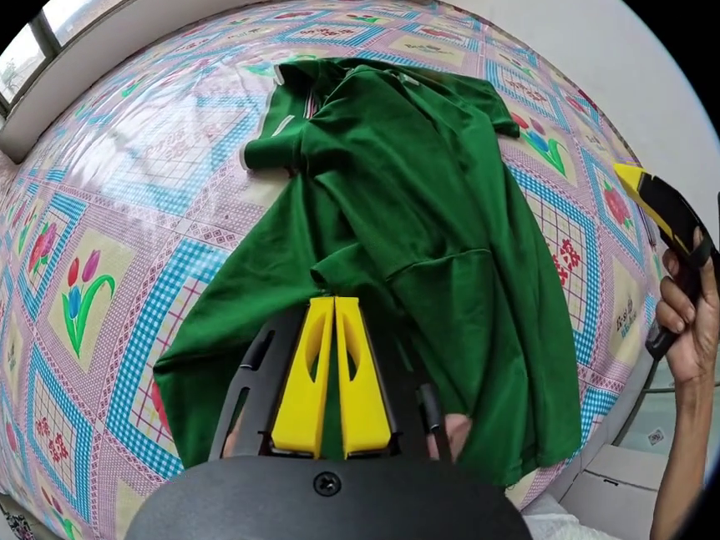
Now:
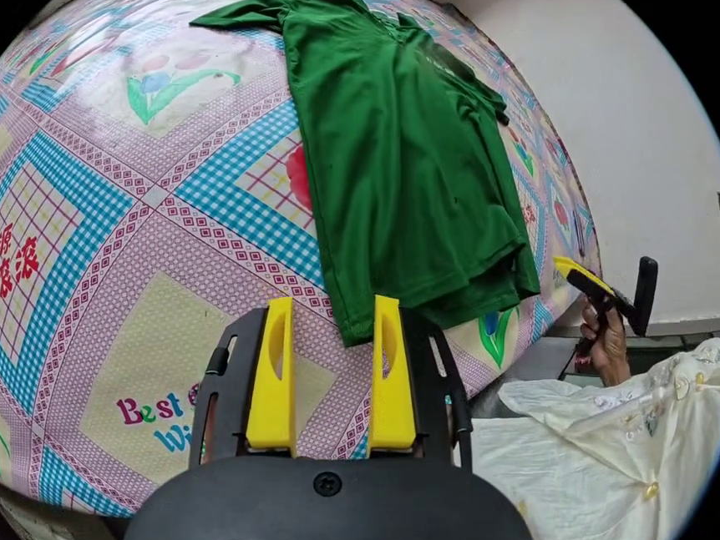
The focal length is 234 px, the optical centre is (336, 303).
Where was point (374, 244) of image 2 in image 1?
hidden
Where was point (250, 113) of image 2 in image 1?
[124, 334]
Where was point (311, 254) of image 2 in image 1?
hidden
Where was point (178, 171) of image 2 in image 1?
[104, 405]
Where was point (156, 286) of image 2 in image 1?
[123, 484]
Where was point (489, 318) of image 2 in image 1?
hidden
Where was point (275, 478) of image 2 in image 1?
on the gripper
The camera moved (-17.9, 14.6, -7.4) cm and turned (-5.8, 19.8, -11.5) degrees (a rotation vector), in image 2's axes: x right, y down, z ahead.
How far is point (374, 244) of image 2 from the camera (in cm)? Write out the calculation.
Match in image 1: hidden, so can't triangulate
Estimated depth ~ 19.1 cm
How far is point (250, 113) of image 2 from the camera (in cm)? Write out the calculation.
Match in image 1: (124, 334)
Lens distortion: too large to triangulate
Estimated depth ~ 16.7 cm
